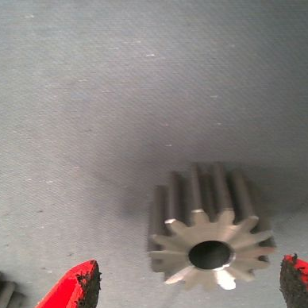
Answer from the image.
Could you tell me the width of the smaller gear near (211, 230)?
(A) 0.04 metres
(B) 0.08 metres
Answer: A
